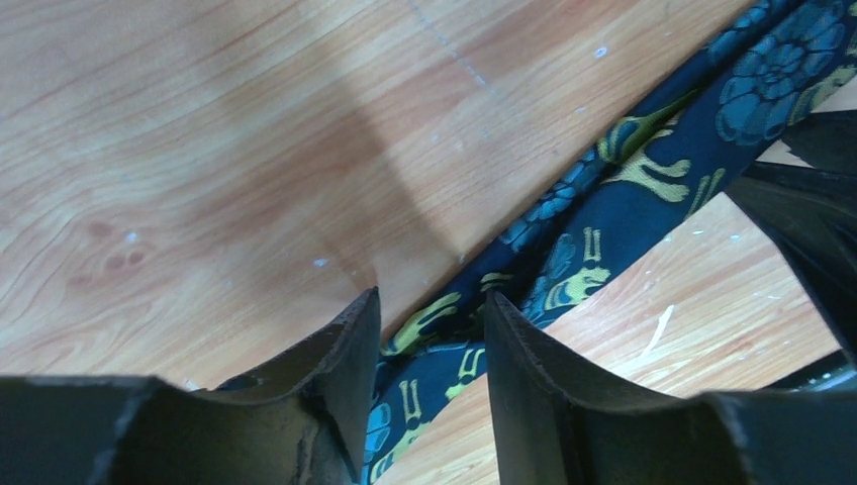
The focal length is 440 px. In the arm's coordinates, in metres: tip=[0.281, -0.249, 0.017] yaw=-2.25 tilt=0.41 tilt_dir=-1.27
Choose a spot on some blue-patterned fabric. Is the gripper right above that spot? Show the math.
Blue-patterned fabric: pixel (777, 61)
Where the gripper would land: (428, 286)
Error right in the picture: about 0.099 m
Error up in the picture: about 0.075 m
Picture right, in the arm's axes = (cos(yaw), sin(yaw)) = (cos(-2.25), sin(-2.25)) = (-0.628, -0.778)
Picture up, in the arm's axes = (-sin(yaw), cos(yaw)) = (0.778, -0.628)
Move = error right * picture right + error up * picture up = 0.099 * (-0.628, -0.778) + 0.075 * (0.778, -0.628) = (-0.004, -0.124) m
Goal = tip + move = (0.281, -0.249) + (-0.004, -0.124) = (0.277, -0.373) m
Length of the move = sqrt((-0.004)^2 + (-0.124)^2) = 0.124 m
Lined up (within 0.02 m)? 0.124 >= 0.02, so no
